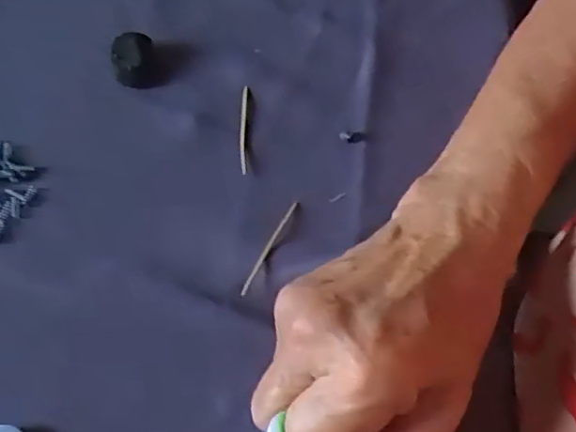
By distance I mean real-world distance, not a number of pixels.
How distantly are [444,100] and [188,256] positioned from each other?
169 mm

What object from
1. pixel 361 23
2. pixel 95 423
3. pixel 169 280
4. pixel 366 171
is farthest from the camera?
pixel 361 23

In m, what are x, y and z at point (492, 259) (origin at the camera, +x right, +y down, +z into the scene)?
(0.074, 0.016, 0.223)

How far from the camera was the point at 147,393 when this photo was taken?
0.26m

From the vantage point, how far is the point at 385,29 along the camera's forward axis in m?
0.38

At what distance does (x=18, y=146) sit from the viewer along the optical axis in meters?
0.32

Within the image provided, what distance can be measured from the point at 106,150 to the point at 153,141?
24 millimetres

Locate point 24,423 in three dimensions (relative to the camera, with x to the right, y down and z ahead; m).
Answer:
(-0.107, 0.084, 0.250)

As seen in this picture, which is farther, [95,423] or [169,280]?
[169,280]

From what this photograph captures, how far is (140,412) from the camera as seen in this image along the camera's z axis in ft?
0.83

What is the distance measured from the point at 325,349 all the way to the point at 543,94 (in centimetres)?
14.4

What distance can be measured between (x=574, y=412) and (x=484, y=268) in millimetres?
72

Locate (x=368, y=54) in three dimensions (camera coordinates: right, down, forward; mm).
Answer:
(49, -98, 373)

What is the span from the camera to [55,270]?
0.28 meters

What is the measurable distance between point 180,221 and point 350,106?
11.7cm

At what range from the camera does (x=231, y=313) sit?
0.28m

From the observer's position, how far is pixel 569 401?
0.781 feet

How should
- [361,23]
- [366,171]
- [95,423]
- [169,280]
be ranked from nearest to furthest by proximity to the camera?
[95,423]
[169,280]
[366,171]
[361,23]

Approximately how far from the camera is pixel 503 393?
26.9cm

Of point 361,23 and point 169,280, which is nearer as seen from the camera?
point 169,280

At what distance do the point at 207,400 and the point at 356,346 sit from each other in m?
0.09

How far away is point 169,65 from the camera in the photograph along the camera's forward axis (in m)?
0.35
